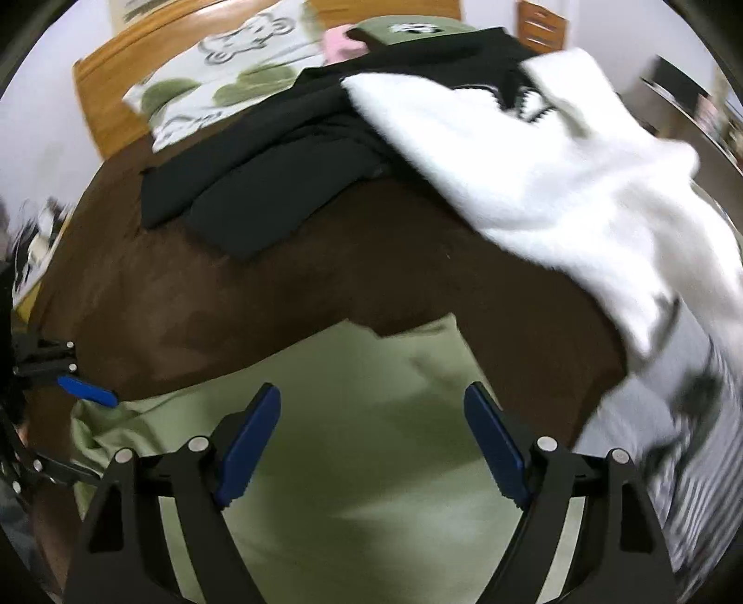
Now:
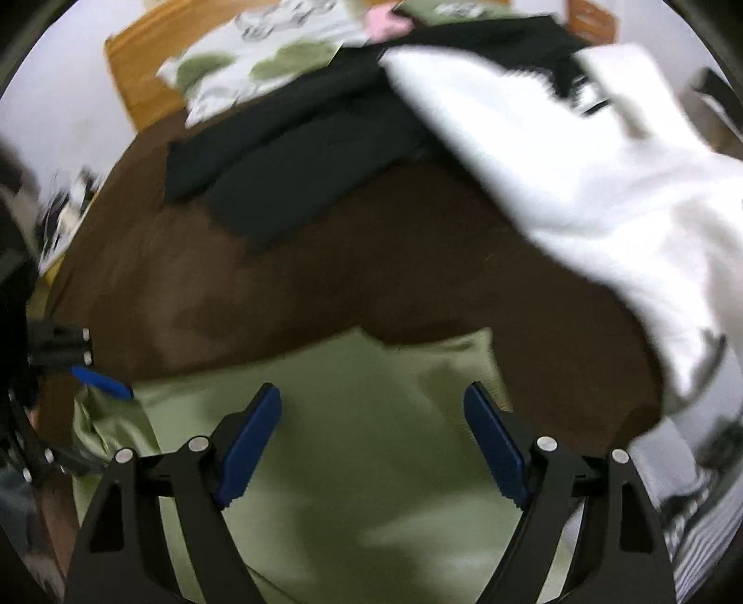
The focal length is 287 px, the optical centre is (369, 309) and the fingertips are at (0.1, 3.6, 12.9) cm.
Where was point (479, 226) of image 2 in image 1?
[439, 229]
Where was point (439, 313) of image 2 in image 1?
[410, 306]
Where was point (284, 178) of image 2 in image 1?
[259, 198]
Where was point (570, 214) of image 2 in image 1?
[519, 211]
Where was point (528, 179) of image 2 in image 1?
[479, 184]
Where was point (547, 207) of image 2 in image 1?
[498, 207]
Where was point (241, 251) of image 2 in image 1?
[224, 271]
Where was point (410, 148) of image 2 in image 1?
[373, 164]
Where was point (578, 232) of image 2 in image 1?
[528, 225]
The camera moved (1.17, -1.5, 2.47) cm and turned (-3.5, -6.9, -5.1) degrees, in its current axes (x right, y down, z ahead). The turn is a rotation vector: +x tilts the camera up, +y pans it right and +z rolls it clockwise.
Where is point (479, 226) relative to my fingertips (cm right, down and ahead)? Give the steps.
In image 1: (439, 229)
Lens distortion: too large to triangulate
Estimated depth ~ 24.2 cm
Right of the camera ~ 10.2 cm
Down from the camera ~ -7.6 cm
Offset = (right, down, depth) - fingertips = (10.2, -7.6, 24.2) - (0.1, 3.6, 12.9) = (10.1, -11.2, 11.3) cm
Between the fingers? no
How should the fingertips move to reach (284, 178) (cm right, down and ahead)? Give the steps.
In image 1: (259, 198)
Lens distortion: too large to triangulate
Estimated depth ~ 25.5 cm
Right of the camera ~ -8.4 cm
Down from the camera ~ -13.0 cm
Offset = (right, down, depth) - fingertips = (-8.4, -13.0, 25.5) - (0.1, 3.6, 12.9) = (-8.5, -16.6, 12.6) cm
Between the fingers? no
